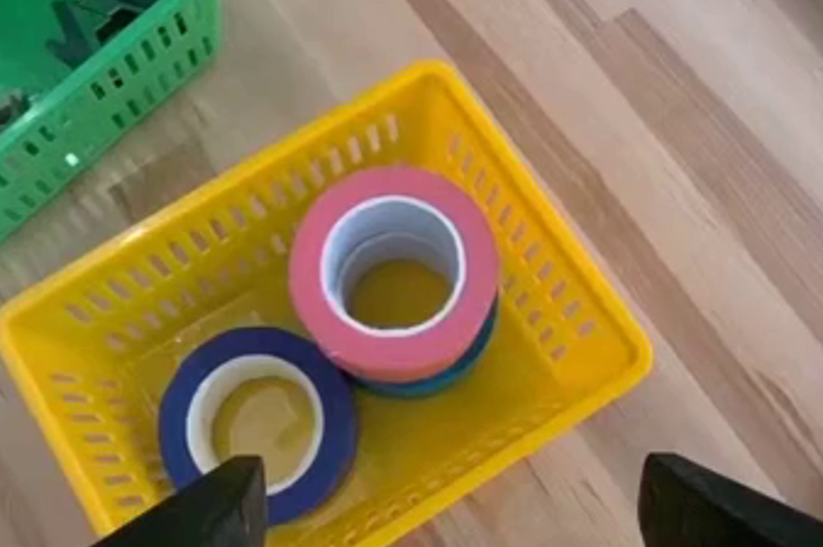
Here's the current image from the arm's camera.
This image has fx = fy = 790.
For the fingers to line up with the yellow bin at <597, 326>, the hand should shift 49 millimetres right.
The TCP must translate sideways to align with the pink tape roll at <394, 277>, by 8 millimetres left.
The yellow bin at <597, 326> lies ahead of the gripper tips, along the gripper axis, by 119 millimetres.
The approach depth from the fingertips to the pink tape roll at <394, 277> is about 169 millimetres.
